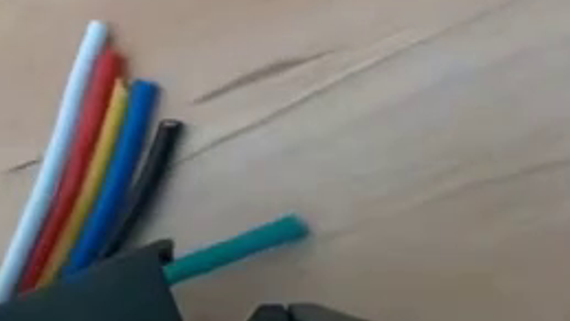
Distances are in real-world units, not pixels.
The spot at [278, 251] lies at a distance from the spot at [498, 67] of about 5.5 cm.
A string stretched from the spot at [60, 157] to the spot at [49, 115] would measure 1.1 cm.
The image puts the spot at [278, 251] at a depth of 14.7 cm.
Going straight from the spot at [42, 187] to the spot at [406, 225] covers 8.0 cm.
